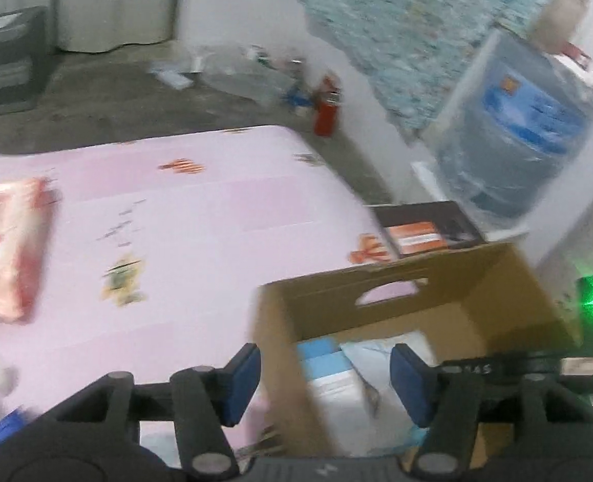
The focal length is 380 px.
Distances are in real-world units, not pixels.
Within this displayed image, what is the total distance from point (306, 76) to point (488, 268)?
1.555 meters

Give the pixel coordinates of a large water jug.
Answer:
(511, 129)

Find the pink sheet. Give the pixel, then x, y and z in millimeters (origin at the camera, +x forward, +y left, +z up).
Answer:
(194,201), at (475, 130, 51)

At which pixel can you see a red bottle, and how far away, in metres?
(327, 113), 1.494 metres

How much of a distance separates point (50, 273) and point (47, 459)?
1.249ft

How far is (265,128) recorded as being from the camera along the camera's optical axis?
2.057 feet

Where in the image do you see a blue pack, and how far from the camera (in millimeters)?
(317, 354), 344 millimeters

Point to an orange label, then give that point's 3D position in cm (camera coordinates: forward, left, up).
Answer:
(424, 231), at (58.6, -20.3, 1.6)

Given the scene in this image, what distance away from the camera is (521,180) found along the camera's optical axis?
66.1 centimetres

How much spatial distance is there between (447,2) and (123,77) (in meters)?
1.443

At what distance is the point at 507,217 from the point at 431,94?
0.510 m

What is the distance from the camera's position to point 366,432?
300 mm

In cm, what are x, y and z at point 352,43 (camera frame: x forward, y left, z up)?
(135.8, -20.5, 78.3)

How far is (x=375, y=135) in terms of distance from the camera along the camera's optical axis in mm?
1381

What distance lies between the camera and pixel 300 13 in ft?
5.624

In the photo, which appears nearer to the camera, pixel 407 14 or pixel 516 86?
pixel 516 86

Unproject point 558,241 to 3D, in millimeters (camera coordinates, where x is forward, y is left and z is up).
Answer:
(745, -610, 5)

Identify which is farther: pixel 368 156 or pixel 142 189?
pixel 368 156

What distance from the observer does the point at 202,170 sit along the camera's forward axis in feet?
1.695

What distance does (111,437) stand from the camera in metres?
0.062

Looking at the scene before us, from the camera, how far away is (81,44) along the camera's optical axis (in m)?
1.692

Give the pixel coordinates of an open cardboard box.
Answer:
(501, 283)

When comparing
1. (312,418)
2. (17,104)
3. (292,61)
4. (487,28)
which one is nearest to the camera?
(312,418)
